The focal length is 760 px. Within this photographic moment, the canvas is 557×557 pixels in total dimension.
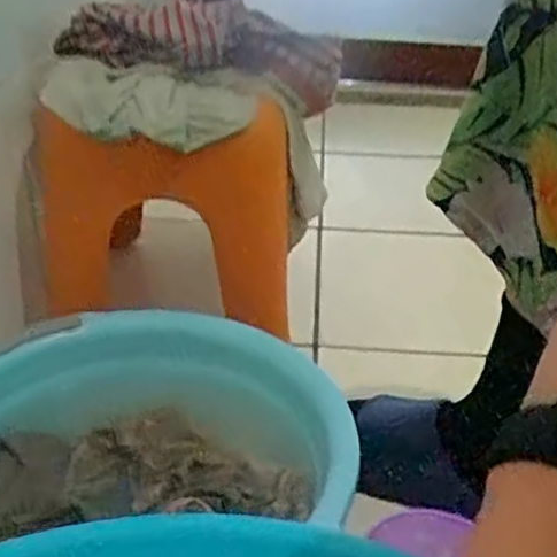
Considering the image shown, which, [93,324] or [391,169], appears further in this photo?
[391,169]

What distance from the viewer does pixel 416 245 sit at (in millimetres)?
1076

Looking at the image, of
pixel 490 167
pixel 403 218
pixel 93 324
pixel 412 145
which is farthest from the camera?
pixel 412 145

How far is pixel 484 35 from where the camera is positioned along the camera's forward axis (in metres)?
1.559

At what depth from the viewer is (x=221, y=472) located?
0.585 meters

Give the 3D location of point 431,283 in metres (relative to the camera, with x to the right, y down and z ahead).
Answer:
(0.214, 0.007, 1.069)

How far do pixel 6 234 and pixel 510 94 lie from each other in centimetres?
72.0

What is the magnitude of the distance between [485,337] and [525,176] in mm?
586

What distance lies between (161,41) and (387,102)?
0.862m

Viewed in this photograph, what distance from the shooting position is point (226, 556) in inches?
16.24

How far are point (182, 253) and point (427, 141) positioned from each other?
67.4 cm

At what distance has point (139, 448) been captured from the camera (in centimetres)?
60.3

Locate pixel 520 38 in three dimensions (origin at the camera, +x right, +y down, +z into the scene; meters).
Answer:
(0.154, -0.153, 0.489)

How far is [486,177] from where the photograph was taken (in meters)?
0.535

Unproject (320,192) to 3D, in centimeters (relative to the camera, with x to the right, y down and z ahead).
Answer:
(4.4, -9.0, 80.1)

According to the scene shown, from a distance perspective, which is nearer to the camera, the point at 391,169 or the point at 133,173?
the point at 133,173

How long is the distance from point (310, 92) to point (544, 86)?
0.272 metres

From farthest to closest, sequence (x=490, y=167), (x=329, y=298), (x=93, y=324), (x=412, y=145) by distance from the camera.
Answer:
(x=412, y=145) > (x=329, y=298) > (x=93, y=324) > (x=490, y=167)

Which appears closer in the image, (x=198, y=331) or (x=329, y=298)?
(x=198, y=331)

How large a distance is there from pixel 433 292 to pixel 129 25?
0.569 meters

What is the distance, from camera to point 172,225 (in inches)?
41.66

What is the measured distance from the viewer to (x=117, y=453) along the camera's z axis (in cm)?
59.4

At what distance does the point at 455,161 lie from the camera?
536 millimetres
